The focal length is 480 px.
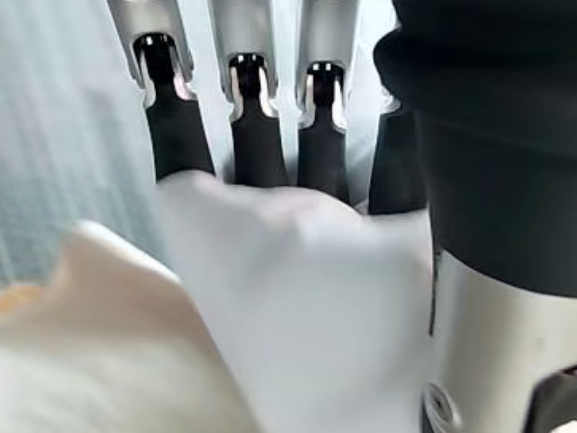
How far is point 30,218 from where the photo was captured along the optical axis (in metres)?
0.619

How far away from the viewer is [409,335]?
4.88 inches

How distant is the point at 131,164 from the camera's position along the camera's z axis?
2.344 ft

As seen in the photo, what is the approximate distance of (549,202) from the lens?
0.065 m

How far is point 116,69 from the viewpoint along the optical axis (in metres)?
0.698

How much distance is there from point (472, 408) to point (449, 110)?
6.1 centimetres

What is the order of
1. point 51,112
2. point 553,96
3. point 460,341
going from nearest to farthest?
1. point 553,96
2. point 460,341
3. point 51,112

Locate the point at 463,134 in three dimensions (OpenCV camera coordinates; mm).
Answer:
(24, -12, 66)

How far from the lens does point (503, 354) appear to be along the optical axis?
0.081m

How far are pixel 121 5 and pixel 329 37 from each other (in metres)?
0.062

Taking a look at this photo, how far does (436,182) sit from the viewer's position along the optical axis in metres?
0.076

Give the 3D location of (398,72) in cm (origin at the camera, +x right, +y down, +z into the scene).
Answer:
(1.6, -2.1, 6.8)

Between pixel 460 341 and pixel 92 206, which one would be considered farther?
pixel 92 206

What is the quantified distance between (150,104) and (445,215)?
10.4 cm

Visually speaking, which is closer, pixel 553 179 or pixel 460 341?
pixel 553 179

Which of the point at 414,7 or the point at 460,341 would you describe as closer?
the point at 414,7

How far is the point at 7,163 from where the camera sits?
59.8 cm

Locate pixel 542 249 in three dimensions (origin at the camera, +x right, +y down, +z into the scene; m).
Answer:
(0.036, 0.004, 0.070)

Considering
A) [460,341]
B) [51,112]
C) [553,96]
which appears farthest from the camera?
[51,112]

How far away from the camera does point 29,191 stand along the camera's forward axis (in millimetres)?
617

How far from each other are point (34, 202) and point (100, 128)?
0.453 ft

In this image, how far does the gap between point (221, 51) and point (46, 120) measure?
567 millimetres
